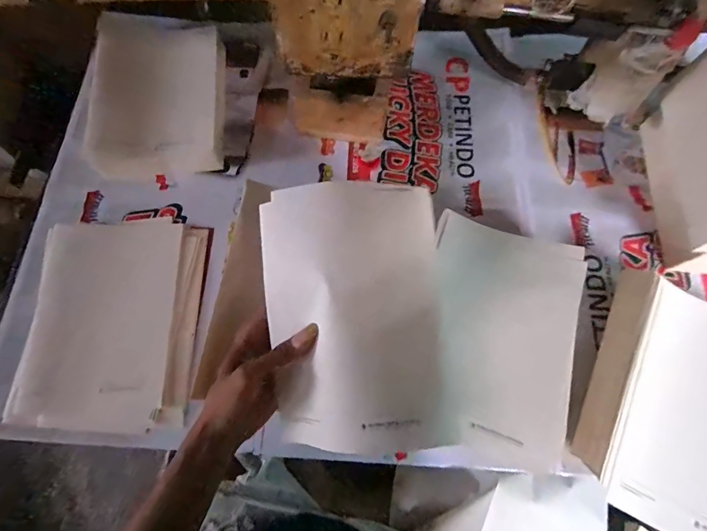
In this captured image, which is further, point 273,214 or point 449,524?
point 449,524

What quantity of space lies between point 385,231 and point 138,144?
14.72 inches

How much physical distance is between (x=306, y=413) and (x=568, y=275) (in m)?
0.30

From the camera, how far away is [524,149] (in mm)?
562

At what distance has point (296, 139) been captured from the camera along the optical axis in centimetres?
56.6

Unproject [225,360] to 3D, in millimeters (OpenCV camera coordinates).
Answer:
(-116, 86, 362)

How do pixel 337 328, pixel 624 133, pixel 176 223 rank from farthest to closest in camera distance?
1. pixel 624 133
2. pixel 176 223
3. pixel 337 328

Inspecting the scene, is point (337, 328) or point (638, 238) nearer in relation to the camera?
point (337, 328)

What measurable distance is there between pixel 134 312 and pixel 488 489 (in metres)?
0.51

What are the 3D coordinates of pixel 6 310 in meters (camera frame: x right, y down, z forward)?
(-0.428, 0.056, 0.484)

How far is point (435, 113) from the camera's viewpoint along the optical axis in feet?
1.90

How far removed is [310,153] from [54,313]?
378 millimetres

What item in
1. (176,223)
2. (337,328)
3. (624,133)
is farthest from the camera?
(624,133)

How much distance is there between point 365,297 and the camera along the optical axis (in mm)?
338

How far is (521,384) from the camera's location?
1.316 ft

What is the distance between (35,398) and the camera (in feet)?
1.48

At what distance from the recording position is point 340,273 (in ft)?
1.12

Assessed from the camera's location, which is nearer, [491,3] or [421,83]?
[491,3]

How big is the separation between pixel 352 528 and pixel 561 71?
66.7 centimetres

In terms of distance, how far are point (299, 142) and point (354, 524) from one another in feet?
1.71

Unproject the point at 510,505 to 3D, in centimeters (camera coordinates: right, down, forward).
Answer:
(20.5, 31.3, 53.9)

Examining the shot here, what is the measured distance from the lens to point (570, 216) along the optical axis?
52.9 cm

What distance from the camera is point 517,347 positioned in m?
0.41
